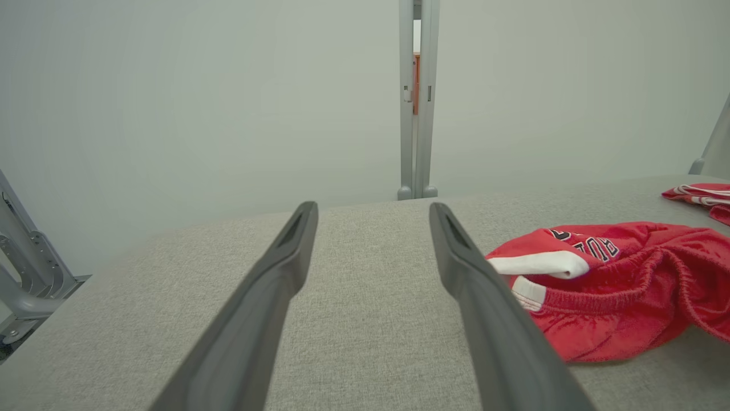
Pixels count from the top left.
Query: Is it more than 110 cm from the camera to the spot at 162,69? Format: JSON
Result: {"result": false}
Query: the camera and the spot at 385,312 less than 10 cm apart? Format: JSON
Result: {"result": false}
Query: Could you figure out which of the spot at 345,297 and the spot at 210,237 is farther away? Format: JSON
Result: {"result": "spot at 210,237"}
Query: depth from camera for the spot at 122,325
Measure in centimetres. Format: JSON
Result: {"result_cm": 25.7}
Query: Figure out whether the spot at 283,284 or the spot at 206,76 is nearer the camera. Format: JSON
Result: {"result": "spot at 283,284"}
Query: How distant is the spot at 122,325 from the spot at 162,69? Measure in centimetres. Format: JSON
Result: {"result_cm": 54.7}
